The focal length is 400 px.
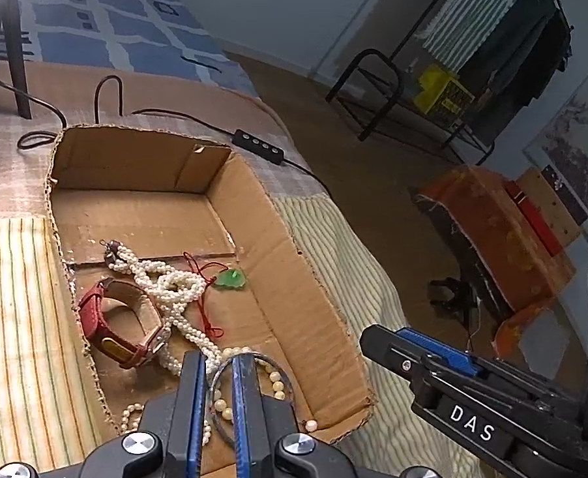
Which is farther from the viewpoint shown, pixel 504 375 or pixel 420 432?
pixel 420 432

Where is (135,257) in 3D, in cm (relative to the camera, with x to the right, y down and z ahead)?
(-11.2, 1.3, 26.9)

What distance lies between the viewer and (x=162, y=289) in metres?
0.27

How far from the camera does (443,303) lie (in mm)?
1234

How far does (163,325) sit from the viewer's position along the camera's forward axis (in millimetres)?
243

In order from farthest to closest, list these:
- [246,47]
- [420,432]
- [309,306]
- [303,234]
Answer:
[246,47], [303,234], [420,432], [309,306]

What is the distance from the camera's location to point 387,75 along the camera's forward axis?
210.1 cm

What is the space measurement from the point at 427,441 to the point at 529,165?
3.15 metres

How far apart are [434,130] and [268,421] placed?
10.097 feet

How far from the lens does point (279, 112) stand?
1.55 metres

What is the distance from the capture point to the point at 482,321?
1423 mm

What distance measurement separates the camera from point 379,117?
180.2cm

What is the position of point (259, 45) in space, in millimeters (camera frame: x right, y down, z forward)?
(-134, -953, 1825)

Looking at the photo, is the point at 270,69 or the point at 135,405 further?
the point at 270,69

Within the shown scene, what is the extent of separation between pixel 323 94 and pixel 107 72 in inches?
68.40

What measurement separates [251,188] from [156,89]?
25.2 cm

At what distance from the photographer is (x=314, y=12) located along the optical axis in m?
1.79
